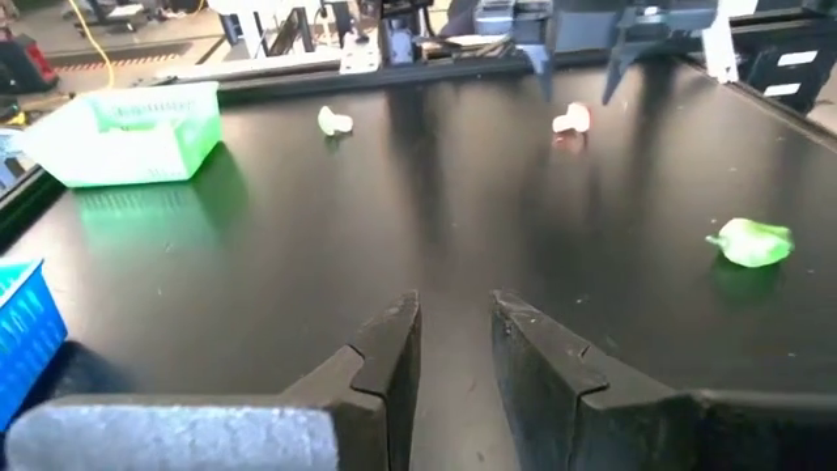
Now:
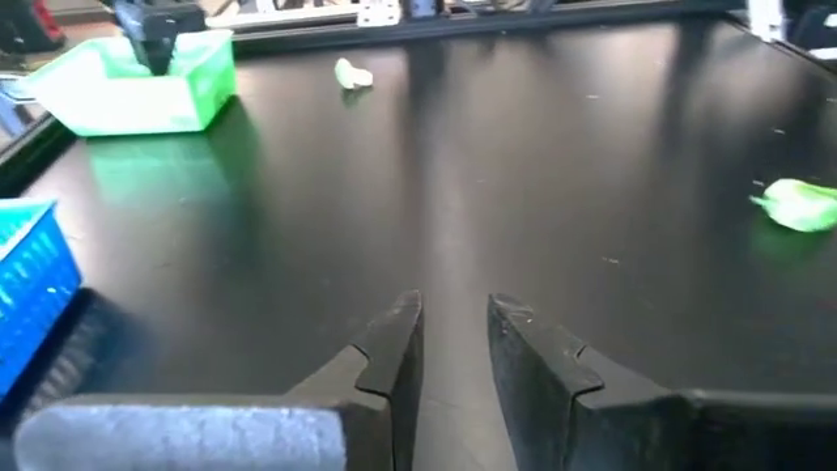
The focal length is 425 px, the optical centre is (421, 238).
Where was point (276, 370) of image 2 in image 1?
hidden
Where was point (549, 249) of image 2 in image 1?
[521, 288]
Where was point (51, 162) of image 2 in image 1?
[39, 214]
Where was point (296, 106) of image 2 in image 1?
[280, 152]
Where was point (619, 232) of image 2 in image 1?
[586, 270]
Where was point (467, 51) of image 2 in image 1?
[445, 95]
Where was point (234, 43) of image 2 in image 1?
[220, 93]
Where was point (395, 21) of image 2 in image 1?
[375, 68]
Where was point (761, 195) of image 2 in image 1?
[716, 235]
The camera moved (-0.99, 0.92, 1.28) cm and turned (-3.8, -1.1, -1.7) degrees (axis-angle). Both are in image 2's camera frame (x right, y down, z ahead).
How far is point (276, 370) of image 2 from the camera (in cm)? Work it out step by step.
Match in image 1: hidden, so can't triangulate
Depth ≈ 20.8 cm
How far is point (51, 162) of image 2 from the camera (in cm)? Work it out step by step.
Match in image 1: (39, 214)
Lens distortion: small
Corrected for the turn = (39, 214) rotated by (3.8, 1.1, 1.7) degrees = (52, 175)
Parallax in y = 175 − 162 = 13 px
Pixels from centre = 175 − 238 = -63 px
Depth = (focal length × move down − pixels from centre × move ahead) / parallax = (425 × 0.92 − (-63) × 1.28) / 13 = (391 − (-80.64)) / 13 = 471.64 / 13 = 36.3 cm
